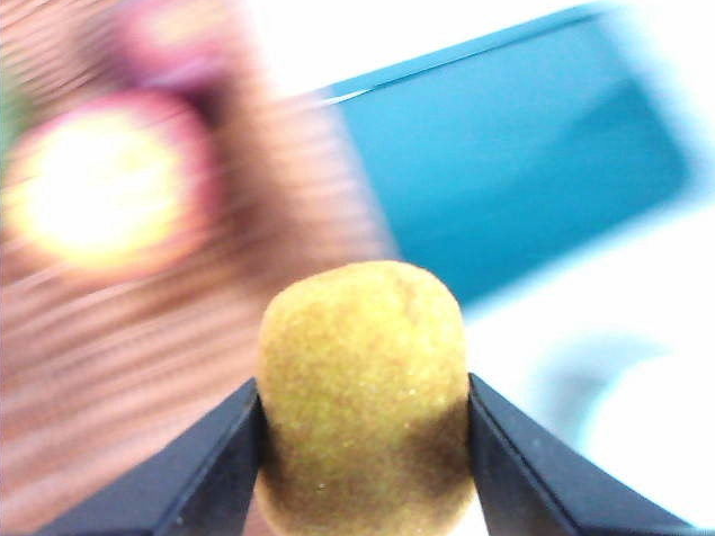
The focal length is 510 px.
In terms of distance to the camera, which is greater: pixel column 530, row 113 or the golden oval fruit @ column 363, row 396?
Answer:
Pixel column 530, row 113
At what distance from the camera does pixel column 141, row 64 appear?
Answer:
0.240 meters
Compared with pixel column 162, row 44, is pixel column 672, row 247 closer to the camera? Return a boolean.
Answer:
False
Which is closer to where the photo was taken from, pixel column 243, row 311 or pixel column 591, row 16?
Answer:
Pixel column 243, row 311
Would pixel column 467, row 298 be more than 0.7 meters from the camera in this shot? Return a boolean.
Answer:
False
